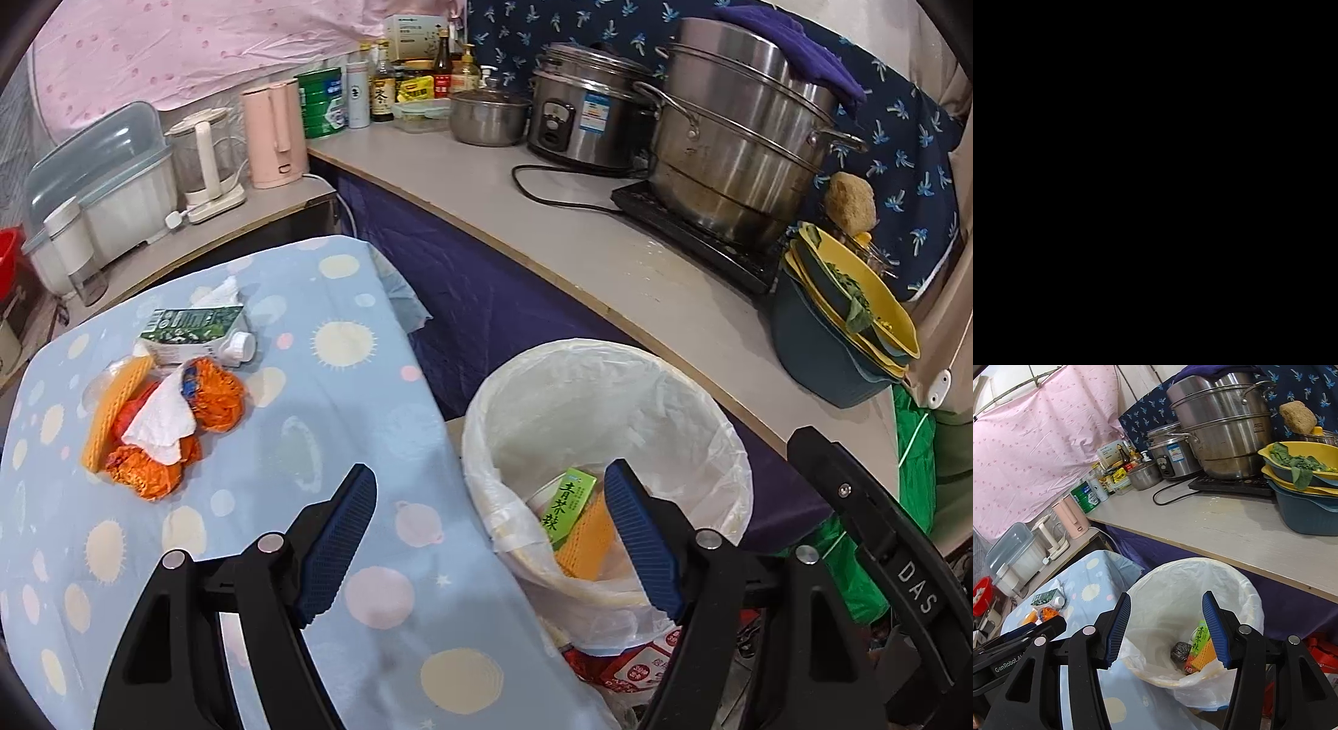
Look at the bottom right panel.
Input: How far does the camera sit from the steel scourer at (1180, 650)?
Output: approx. 15.5 inches
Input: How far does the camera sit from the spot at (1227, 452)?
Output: approx. 14.3 inches
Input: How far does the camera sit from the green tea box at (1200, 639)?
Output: approx. 14.8 inches
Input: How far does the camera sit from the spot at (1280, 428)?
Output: approx. 17.6 inches
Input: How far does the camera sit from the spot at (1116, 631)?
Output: approx. 3.4 inches
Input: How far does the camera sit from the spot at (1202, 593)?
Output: approx. 15.2 inches
